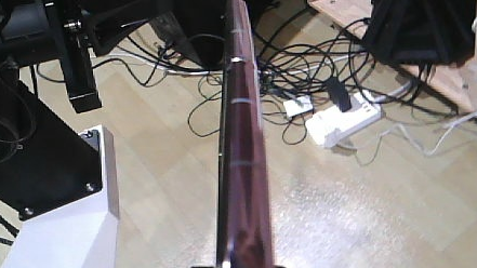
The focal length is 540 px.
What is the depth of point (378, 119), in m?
1.40
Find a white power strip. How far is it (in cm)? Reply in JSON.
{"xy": [329, 125], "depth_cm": 139.4}
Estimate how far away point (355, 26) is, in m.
1.43
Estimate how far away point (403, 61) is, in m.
1.30
